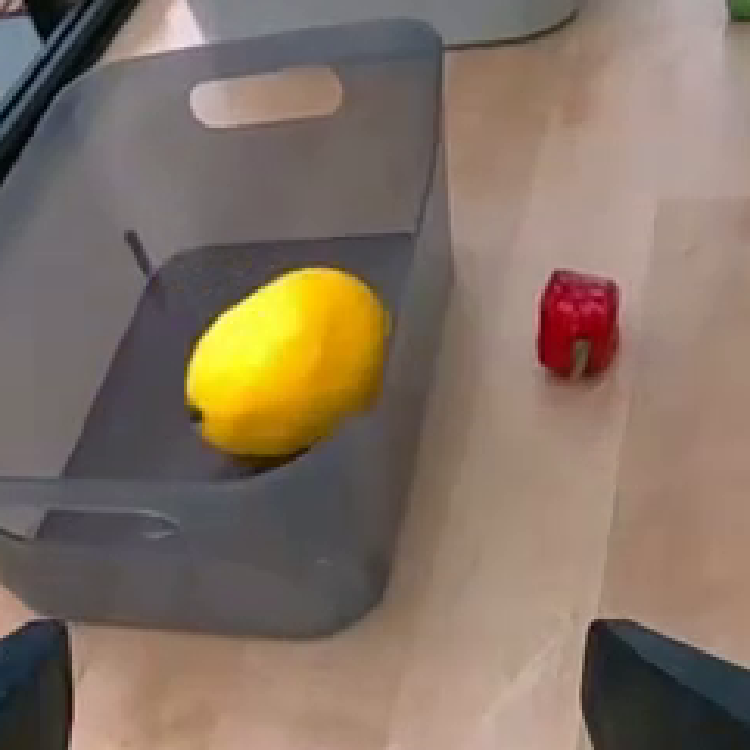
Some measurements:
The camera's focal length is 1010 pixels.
> Which side of the red pepper at (583, 297), right or left in the camera view, faces away from the yellow lemon?
Right.
> Suppose the camera faces due south. Is the yellow lemon on the east or west side of the red pepper at (583, 297)?
East.
